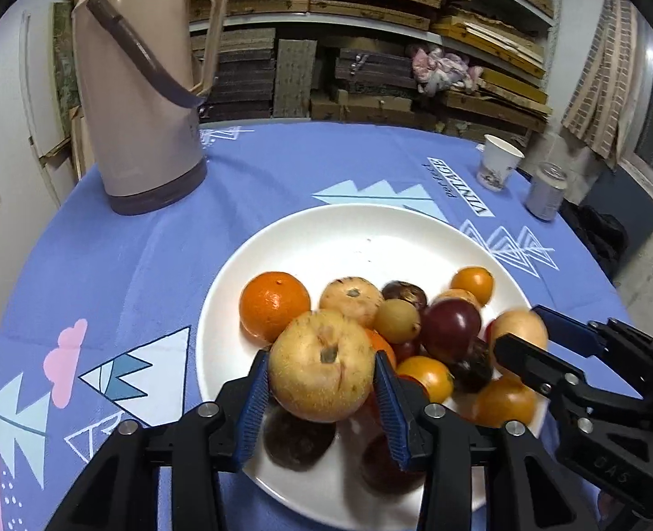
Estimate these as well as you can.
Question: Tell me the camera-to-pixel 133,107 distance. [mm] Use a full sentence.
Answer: Pixel 133,107 is at a depth of 210 millimetres.

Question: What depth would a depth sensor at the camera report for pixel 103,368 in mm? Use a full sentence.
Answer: The range from the camera to pixel 103,368 is 159 millimetres.

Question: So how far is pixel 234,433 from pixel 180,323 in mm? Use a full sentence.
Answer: A straight line from pixel 234,433 to pixel 180,323 would be 160 millimetres long.

